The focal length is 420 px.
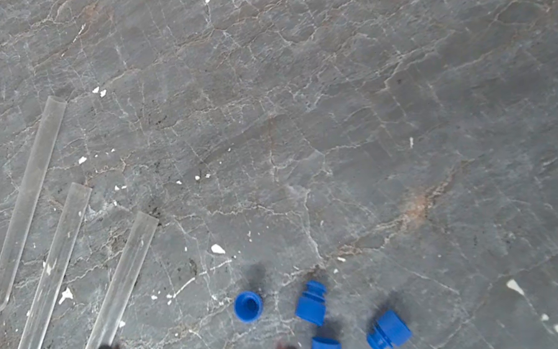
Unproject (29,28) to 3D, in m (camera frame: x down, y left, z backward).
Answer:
(-0.120, 0.220, -0.324)

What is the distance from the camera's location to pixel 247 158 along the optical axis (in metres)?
0.280

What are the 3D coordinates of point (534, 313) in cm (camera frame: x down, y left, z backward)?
(6.3, -12.5, -24.9)

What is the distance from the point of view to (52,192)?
29.0 cm

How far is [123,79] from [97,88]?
2.3 centimetres

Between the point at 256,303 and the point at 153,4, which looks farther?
the point at 153,4

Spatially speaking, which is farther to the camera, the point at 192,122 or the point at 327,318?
the point at 192,122

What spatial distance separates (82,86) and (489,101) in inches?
11.07

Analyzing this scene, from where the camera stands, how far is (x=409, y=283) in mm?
257

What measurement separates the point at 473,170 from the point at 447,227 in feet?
0.113

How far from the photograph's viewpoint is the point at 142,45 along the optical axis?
0.307m

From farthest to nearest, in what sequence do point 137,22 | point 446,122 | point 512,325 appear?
point 137,22 > point 446,122 > point 512,325

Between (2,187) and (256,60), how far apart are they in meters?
0.217

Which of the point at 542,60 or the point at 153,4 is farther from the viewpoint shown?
the point at 153,4

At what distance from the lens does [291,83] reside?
28.7cm

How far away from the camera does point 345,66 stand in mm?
285

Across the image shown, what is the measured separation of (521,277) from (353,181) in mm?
93

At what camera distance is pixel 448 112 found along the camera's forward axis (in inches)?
10.75

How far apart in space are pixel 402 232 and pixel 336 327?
63 millimetres

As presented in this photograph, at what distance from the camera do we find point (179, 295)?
0.267m

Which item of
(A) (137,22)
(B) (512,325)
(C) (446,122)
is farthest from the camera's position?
(A) (137,22)

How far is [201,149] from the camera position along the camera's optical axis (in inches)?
11.21

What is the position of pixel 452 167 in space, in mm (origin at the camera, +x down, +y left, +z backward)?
(-6, -96, -267)
